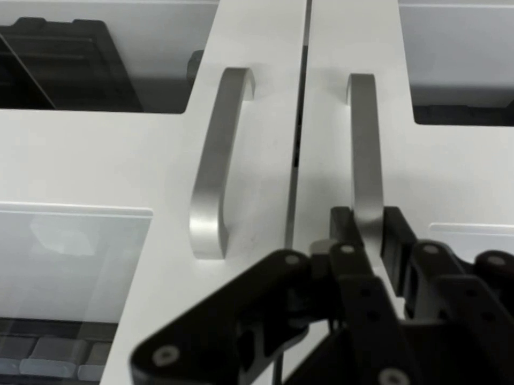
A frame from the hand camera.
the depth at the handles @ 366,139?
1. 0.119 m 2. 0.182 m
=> 2. 0.182 m
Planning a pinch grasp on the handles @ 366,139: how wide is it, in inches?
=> 0.5 in
